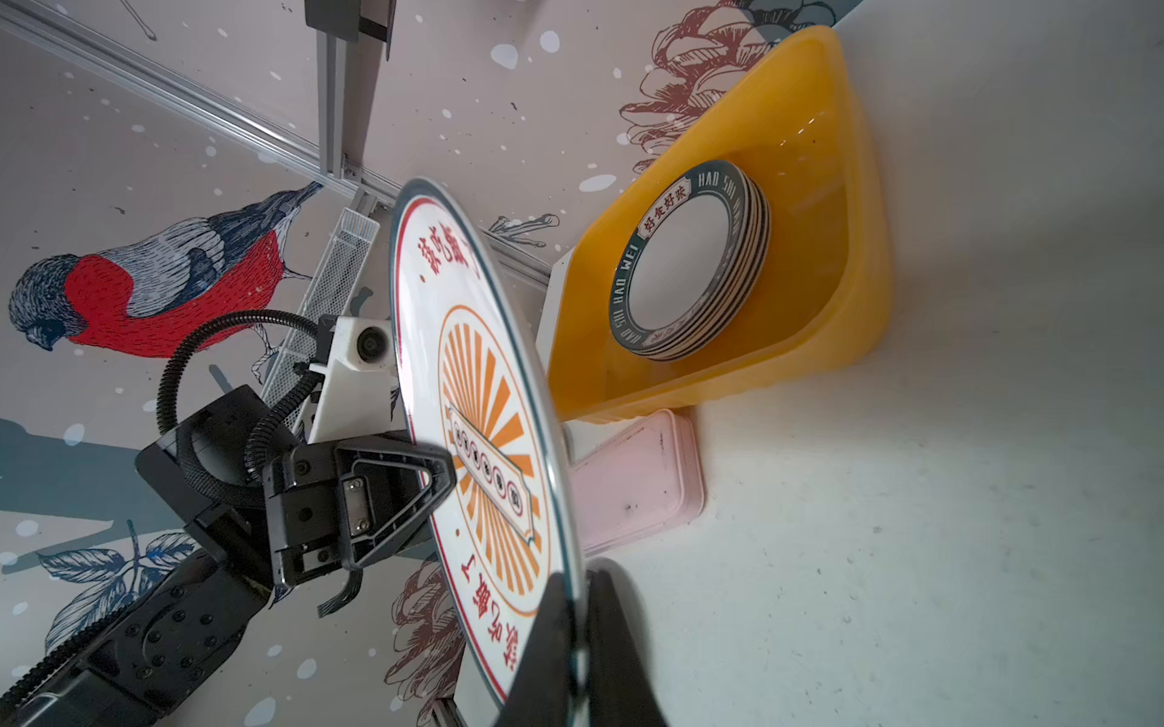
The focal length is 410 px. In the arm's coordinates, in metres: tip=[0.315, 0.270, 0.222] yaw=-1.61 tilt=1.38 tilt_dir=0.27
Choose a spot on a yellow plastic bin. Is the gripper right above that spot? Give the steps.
Yellow plastic bin: at (786, 127)
Spot straight below the gripper: (973, 660)
Offset right in the picture ~ 0.071 m (measured in the arm's xy plane; from this camera angle, the point appears left of the landing spot)
Offset up in the picture ~ 0.346 m
Picture right, in the arm's axes = (cos(yaw), sin(yaw)) = (cos(-1.61), sin(-1.61)) = (-0.039, -0.999)
Picture up, in the arm's axes = (-sin(yaw), cos(yaw)) = (0.999, -0.039)
Move = offset right * picture right + offset up * picture up = 0.071 * (-0.039, -0.999) + 0.346 * (0.999, -0.039) = (0.343, -0.084) m
New position = tip + move = (0.315, 0.270) + (0.343, -0.084) = (0.658, 0.186) m
Distance to move = sqrt(0.343**2 + (-0.084)**2) = 0.353 m
Lined up (within 0.02 m)? 0.353 >= 0.02, so no
